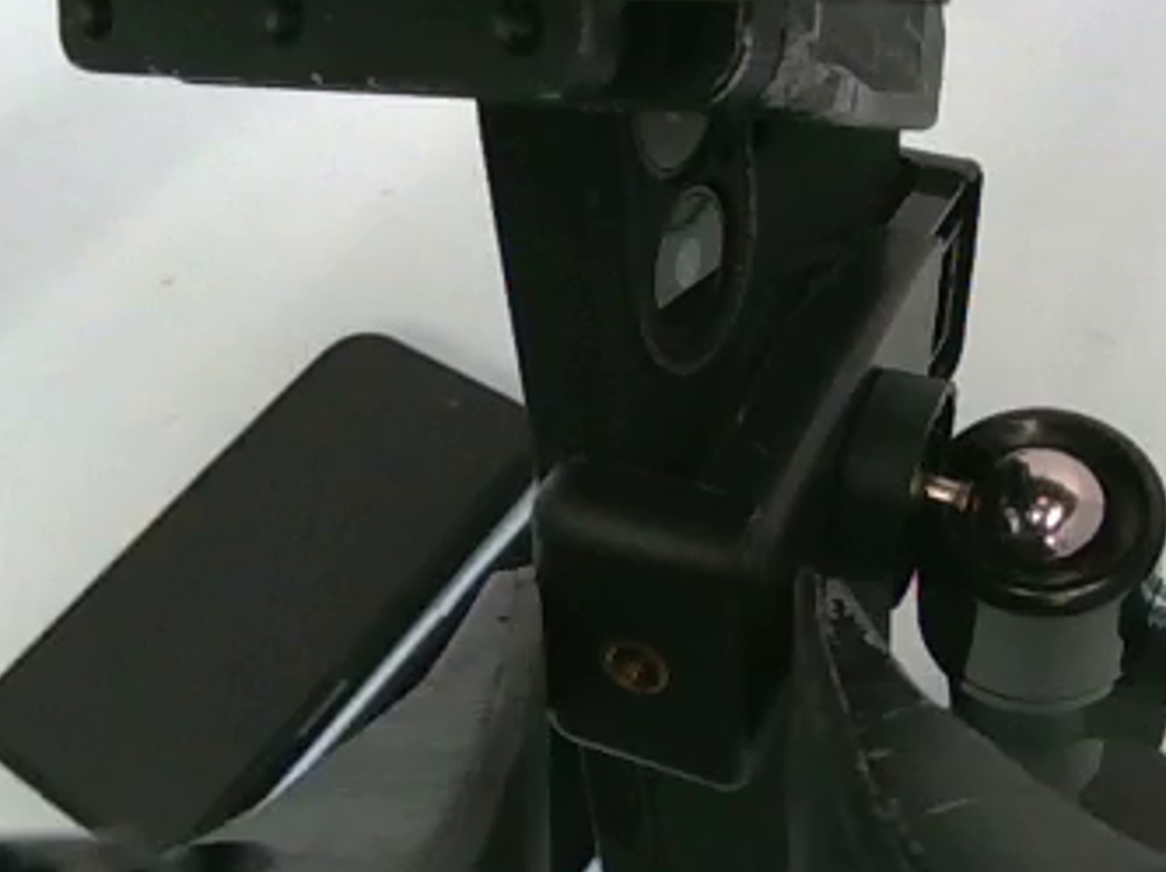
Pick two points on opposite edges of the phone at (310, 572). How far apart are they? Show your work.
Actual size ≈ 15.2 cm
Edge pixels: (69, 814), (492, 391)
Apparent size = sqrt((492 - 69)^2 + (814 - 391)^2) = 598 px
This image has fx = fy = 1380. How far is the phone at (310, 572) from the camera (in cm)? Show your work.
Depth = focal length * actual size / apparent size = 1380 * 15.2 / 598 = 35.1 cm
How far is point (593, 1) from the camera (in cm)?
8.3
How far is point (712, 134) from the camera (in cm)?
12.8
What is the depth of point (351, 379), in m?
0.392
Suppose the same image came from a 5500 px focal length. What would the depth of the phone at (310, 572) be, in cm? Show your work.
Depth = focal length * actual size / apparent size = 5500 * 15.2 / 598 = 139.8 cm
